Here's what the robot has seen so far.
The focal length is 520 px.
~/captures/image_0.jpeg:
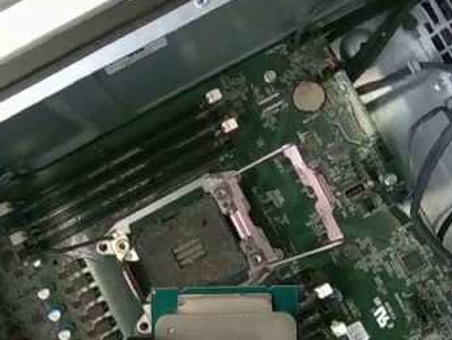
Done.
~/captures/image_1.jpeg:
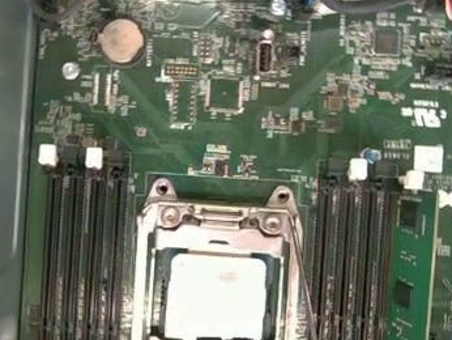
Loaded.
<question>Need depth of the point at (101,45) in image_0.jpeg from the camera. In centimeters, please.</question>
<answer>18.4 cm.</answer>
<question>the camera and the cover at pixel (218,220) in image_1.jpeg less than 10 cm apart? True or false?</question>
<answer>False.</answer>
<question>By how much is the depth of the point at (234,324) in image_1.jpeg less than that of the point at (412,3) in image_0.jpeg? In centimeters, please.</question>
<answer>10.8 cm.</answer>
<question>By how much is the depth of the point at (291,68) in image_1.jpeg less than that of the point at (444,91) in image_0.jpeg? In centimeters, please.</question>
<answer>11.1 cm.</answer>
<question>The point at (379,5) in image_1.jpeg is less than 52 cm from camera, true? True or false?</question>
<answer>True.</answer>
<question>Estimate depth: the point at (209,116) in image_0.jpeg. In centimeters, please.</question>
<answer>32.7 cm.</answer>
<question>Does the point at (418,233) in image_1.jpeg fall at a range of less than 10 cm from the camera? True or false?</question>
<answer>False.</answer>
